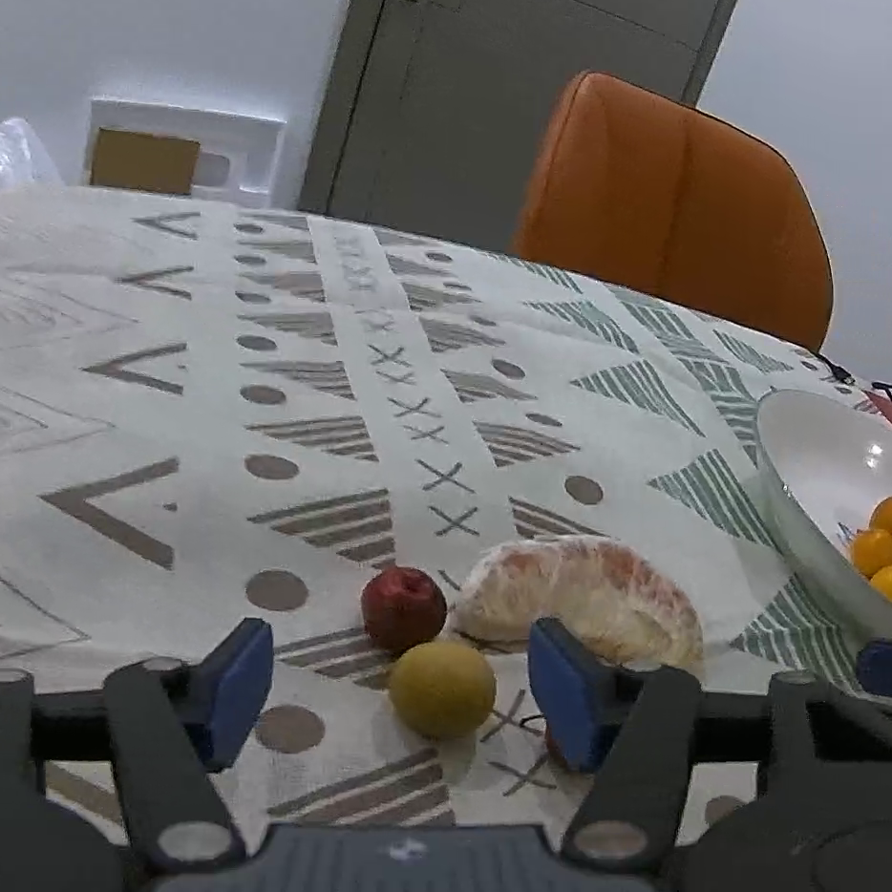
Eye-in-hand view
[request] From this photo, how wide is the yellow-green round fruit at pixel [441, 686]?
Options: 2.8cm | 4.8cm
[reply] 2.8cm
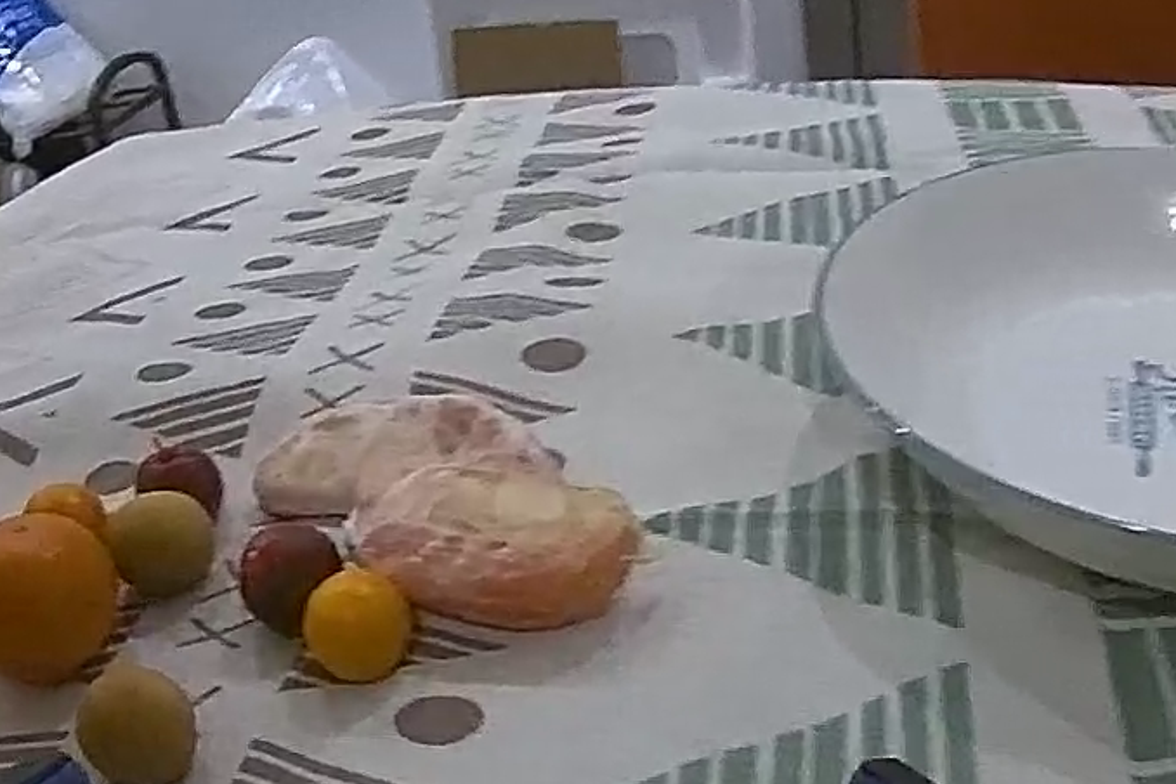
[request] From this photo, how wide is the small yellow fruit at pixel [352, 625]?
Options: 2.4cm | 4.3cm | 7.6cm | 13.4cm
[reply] 2.4cm
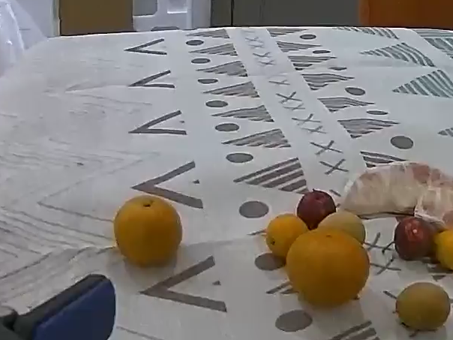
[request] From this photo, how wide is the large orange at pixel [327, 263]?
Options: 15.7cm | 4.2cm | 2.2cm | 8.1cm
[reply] 4.2cm
